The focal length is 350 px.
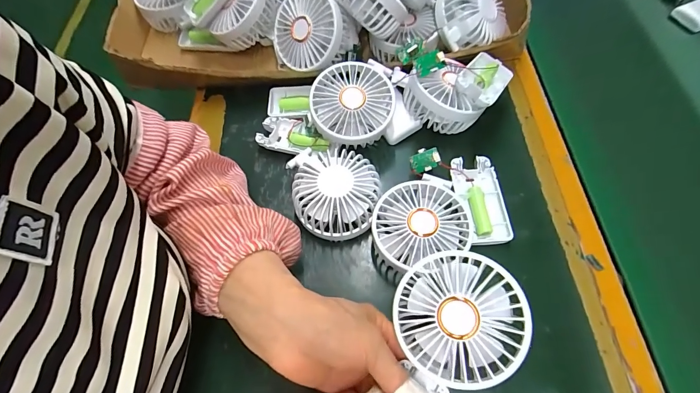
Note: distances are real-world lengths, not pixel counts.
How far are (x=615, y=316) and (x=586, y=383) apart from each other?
67mm

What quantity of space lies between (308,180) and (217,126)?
0.632ft

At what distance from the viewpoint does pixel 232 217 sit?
0.871 feet

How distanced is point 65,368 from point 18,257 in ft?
0.19

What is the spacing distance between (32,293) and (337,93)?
10.85 inches

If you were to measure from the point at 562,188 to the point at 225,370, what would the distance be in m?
0.37

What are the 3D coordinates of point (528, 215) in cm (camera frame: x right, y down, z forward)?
(18.0, 1.9, 35.0)

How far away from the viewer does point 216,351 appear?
0.29m

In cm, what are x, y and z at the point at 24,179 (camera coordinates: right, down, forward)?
(-15.1, -0.8, 16.1)

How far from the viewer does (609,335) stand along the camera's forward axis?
29.2cm

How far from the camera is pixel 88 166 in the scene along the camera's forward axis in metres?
0.19

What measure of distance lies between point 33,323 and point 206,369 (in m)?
0.16

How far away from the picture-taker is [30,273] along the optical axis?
0.16 m

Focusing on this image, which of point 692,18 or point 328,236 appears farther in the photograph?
point 692,18

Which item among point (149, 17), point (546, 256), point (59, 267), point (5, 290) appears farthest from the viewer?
point (149, 17)

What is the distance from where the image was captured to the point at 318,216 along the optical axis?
321 mm

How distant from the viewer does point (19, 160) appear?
0.16m

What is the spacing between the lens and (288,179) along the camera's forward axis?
37.8cm

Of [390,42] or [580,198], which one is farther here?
[390,42]

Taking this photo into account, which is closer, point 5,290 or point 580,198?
point 5,290

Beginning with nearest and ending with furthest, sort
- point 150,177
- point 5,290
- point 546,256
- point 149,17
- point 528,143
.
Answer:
point 5,290 < point 150,177 < point 546,256 < point 528,143 < point 149,17

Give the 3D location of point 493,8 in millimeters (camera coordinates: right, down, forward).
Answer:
(166, -218, 402)

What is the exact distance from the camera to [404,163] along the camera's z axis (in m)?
0.40
